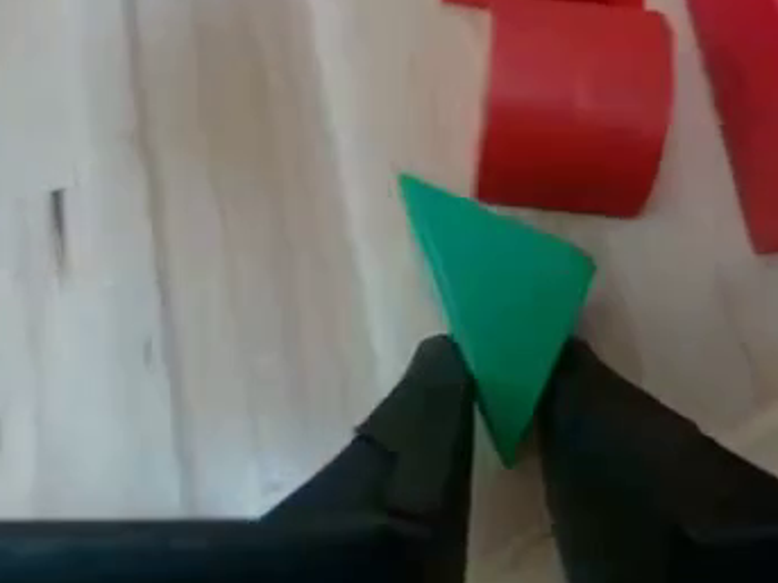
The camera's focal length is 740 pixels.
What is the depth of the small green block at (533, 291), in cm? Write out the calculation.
Real size ≈ 2.0 cm
Edge pixels: (447, 323), (594, 269)
Size in the image = √((594 − 447)² + (323 − 269)²) = 157 px
Depth = focal length × real size / size in the image = 740 × 2.0 / 157 = 9.4 cm
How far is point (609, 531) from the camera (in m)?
0.074
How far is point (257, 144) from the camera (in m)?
0.132
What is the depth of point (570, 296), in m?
0.094
